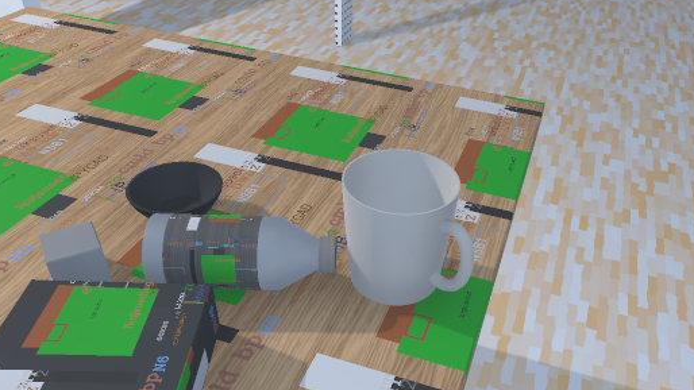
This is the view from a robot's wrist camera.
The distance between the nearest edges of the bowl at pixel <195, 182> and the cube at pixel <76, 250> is 0.04 m.
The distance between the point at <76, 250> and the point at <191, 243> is 0.09 m.
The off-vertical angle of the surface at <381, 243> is 4°.
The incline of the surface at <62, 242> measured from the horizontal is 0°.
